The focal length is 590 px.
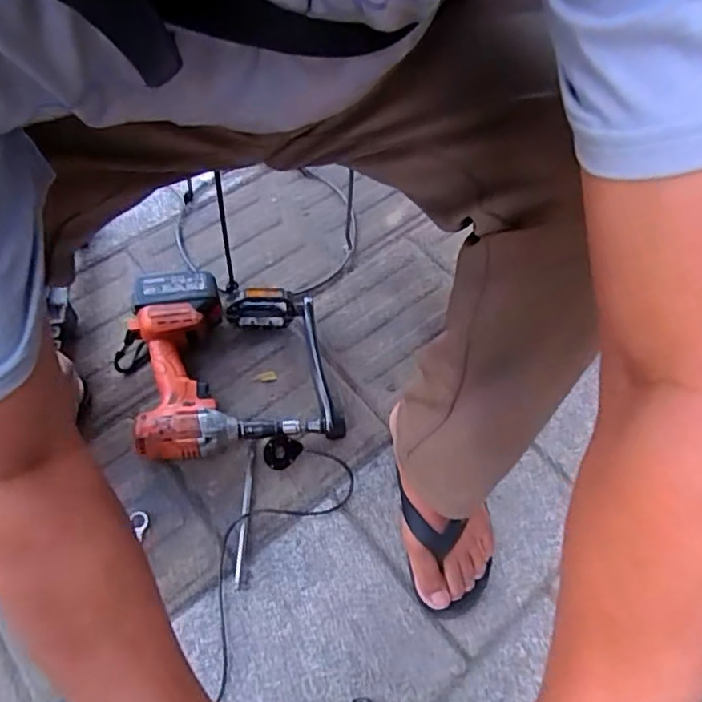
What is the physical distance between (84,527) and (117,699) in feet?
0.333

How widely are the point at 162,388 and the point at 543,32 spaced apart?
1.880 ft

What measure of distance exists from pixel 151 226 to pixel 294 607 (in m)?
0.608

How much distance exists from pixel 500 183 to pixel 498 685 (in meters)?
0.539

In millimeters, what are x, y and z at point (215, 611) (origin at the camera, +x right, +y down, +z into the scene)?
(-153, 293, 657)

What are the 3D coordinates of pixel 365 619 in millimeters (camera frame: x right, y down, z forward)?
(17, 304, 664)

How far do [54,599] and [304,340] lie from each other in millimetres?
539

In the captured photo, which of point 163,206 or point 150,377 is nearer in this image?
point 150,377

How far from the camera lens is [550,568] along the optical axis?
0.702m

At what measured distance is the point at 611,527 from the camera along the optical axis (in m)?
0.257

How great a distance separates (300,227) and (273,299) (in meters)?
0.206

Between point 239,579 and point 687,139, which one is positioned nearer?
point 687,139

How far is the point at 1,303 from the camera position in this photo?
0.296 m

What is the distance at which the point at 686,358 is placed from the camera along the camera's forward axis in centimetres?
21.2

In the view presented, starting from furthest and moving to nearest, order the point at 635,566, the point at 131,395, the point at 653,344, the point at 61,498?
the point at 131,395, the point at 61,498, the point at 635,566, the point at 653,344

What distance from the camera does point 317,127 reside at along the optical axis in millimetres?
538

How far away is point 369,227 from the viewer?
3.095ft

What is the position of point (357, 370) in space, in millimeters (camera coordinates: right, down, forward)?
(8, 27, 816)

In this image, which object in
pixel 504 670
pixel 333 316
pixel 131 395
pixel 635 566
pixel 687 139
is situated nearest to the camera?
pixel 687 139

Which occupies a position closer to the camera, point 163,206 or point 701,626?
point 701,626

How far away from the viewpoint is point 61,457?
1.179ft

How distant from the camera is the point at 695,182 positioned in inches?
7.53

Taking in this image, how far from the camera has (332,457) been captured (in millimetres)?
750
